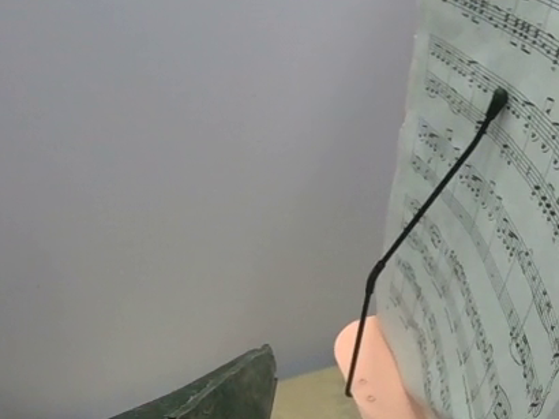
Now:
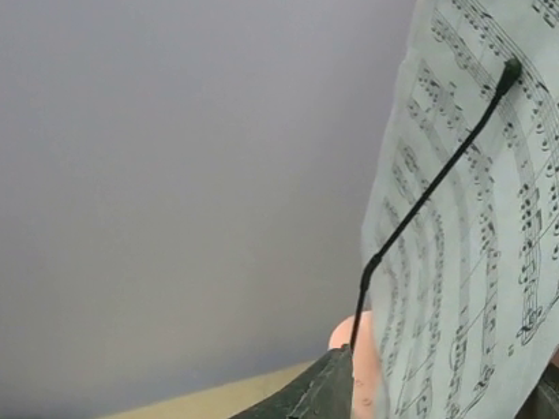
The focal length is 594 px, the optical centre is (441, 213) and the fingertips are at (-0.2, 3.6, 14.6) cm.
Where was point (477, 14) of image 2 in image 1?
[464, 63]
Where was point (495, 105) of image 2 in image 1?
[485, 130]
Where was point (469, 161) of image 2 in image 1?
[472, 190]
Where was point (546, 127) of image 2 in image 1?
[540, 133]
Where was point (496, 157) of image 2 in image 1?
[498, 177]
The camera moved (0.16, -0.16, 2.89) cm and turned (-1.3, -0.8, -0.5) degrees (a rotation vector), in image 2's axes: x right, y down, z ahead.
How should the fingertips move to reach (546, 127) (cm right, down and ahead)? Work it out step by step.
Same point in image 1: (540, 133)
Lens distortion: small
Without the rotation = (540, 133) rotated by (1.3, 0.8, 0.5) degrees = (550, 120)
Disparity in y = 120 - 127 = -7 px, too small to triangulate
Depth ~ 17.9 cm
Right of the camera = (x - centre x) * depth / focal length = (546 - 441) * 17.9 / 594 = 3.2 cm
Down from the camera = (y - centre y) * depth / focal length = (127 - 213) * 17.9 / 594 = -2.6 cm
Offset = (right, down, depth) - fingertips = (3.2, -2.6, 17.9) - (-0.2, 3.6, 14.6) = (3.4, -6.2, 3.3) cm
Between the fingers? no
